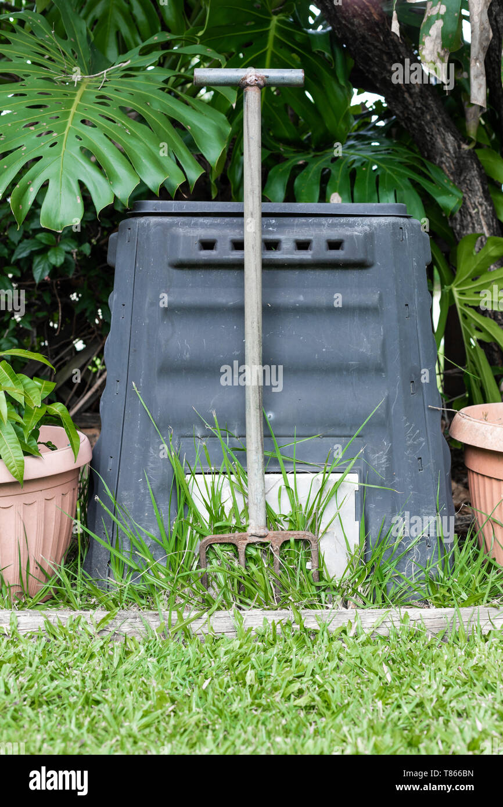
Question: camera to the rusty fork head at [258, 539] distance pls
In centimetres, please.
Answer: Seen from the camera, the rusty fork head at [258, 539] lies at a depth of 137.5 centimetres.

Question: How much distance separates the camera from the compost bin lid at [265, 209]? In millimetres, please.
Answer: The z-distance from the camera to the compost bin lid at [265, 209] is 1469 millimetres.

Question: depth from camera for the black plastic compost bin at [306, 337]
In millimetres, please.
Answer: The black plastic compost bin at [306, 337] is at a depth of 1469 millimetres.

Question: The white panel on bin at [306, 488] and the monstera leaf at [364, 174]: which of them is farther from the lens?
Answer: Between the monstera leaf at [364, 174] and the white panel on bin at [306, 488], the one that lies farther from the camera is the monstera leaf.

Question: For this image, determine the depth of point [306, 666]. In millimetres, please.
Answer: The camera is separated from point [306, 666] by 1208 millimetres.

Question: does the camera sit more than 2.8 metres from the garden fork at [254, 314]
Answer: no

